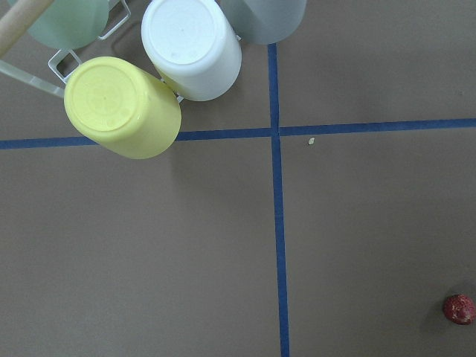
In this photo, which edge of the yellow cup faces toward the strawberry @ 458,308: left or right?
Answer: right
To put a marker next to the yellow cup on the side farthest from the strawberry @ 458,308, should it go on the left or right of the yellow cup in the photo?
Answer: left
